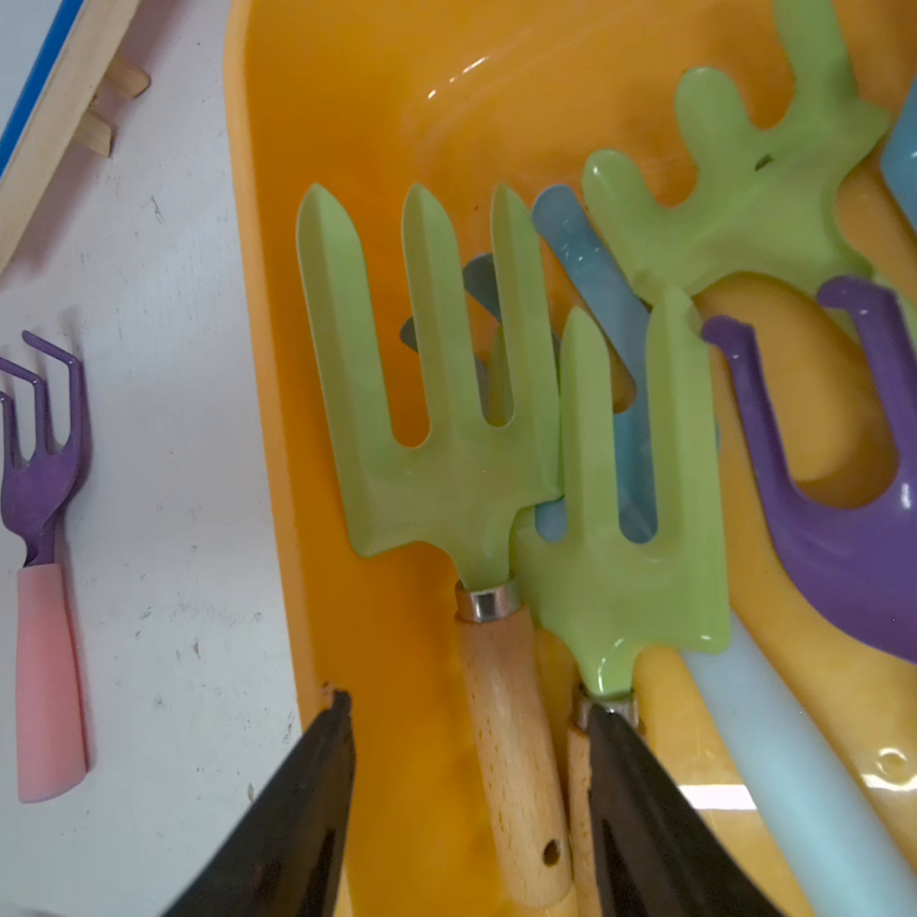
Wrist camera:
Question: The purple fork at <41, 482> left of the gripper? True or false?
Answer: True.

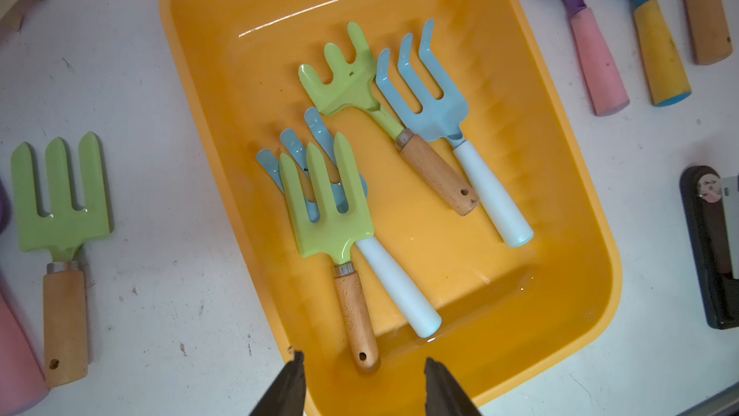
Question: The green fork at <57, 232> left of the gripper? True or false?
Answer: True.

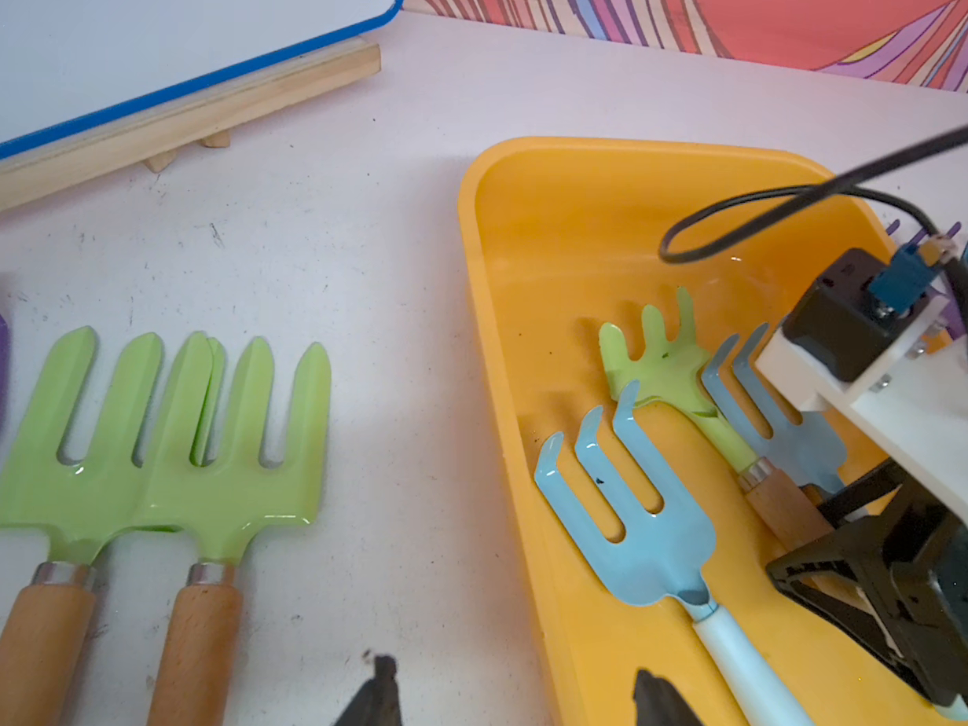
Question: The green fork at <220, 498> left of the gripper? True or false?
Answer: True.

